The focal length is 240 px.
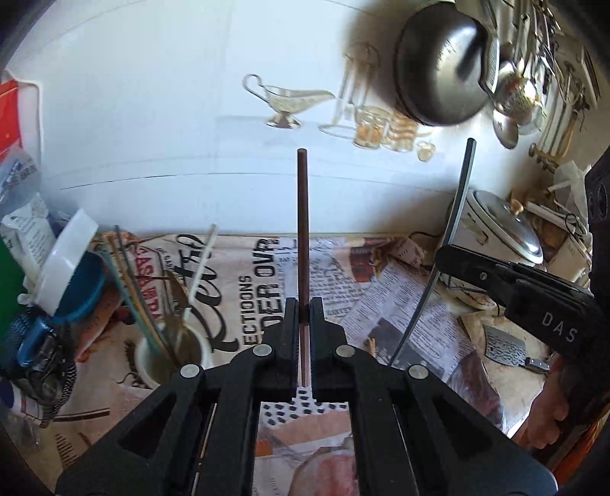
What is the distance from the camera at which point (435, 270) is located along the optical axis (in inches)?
5.55

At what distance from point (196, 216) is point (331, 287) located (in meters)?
0.28

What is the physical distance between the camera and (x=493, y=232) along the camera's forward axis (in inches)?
13.63

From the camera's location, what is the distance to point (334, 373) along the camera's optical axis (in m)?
0.07

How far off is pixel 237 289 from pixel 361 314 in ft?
0.74

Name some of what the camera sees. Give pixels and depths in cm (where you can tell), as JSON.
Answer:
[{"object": "white cup", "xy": [151, 372], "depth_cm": 19.1}, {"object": "brown chopstick", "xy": [302, 213]}]

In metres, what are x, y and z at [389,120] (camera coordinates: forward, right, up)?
(0.337, 0.141, 0.211)

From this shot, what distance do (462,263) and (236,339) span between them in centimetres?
31.8

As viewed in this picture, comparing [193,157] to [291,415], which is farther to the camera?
[193,157]

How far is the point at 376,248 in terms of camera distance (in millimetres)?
541

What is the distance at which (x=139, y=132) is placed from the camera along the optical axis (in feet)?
0.82

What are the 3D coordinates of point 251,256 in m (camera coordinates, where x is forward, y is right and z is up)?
(0.451, -0.107, -0.022)

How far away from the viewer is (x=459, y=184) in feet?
0.41

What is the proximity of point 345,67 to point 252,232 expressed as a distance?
0.33 metres

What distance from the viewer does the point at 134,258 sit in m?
0.37

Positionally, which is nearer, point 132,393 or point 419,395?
point 419,395

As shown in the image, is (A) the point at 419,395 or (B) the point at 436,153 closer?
(A) the point at 419,395

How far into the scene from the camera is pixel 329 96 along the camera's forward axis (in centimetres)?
29.4
